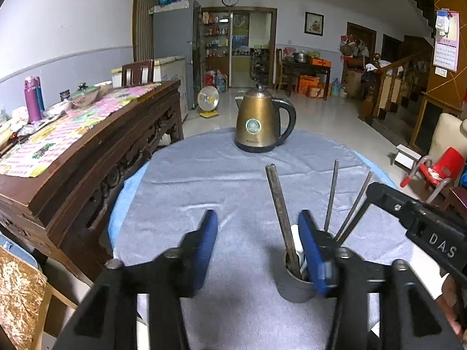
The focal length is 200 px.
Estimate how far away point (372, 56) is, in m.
4.257
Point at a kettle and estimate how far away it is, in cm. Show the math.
Pixel: (257, 134)
Opposite edges: (265, 88), (265, 151)
Apparent size = 151 - 88 = 63 px
Real size ≈ 22.3 cm
Depth = focal length × real size / apparent size = 200 × 22.3 / 63 = 70.8 cm
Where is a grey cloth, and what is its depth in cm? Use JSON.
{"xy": [239, 319], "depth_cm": 25.8}
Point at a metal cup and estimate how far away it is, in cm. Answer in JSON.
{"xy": [297, 291], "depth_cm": 25.6}
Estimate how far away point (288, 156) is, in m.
0.714
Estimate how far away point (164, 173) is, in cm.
58.5
